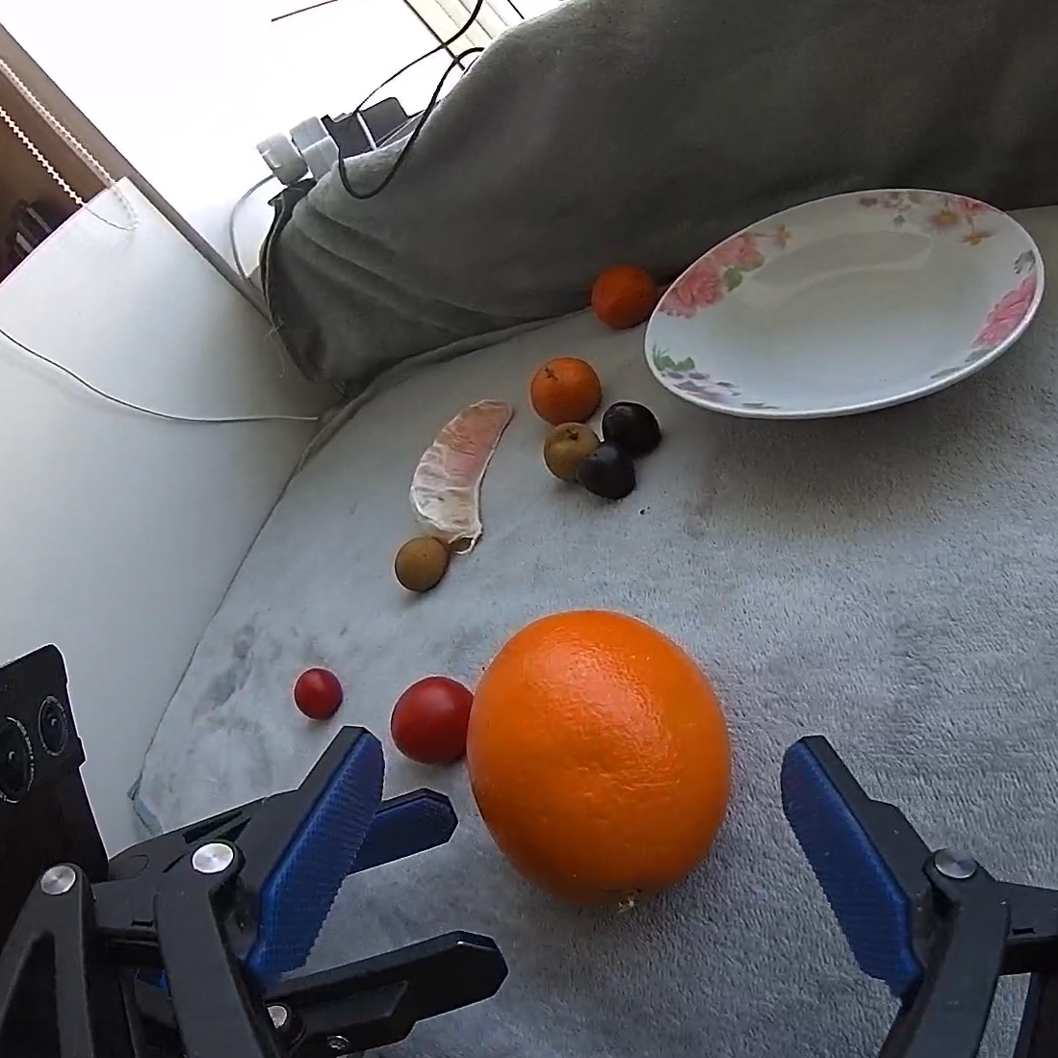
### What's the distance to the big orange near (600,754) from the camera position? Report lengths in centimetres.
11.6

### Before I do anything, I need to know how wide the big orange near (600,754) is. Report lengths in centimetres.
6.0

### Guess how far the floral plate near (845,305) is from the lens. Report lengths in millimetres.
229

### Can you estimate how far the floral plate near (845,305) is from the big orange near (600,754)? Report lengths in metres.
0.228

